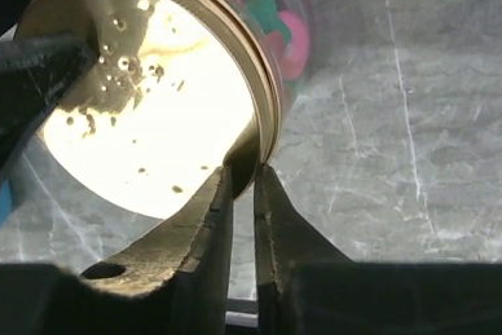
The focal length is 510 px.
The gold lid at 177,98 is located 0.030 metres from the end effector's fingertips.
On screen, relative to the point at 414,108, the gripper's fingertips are lower.
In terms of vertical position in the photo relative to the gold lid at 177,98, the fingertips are further down.
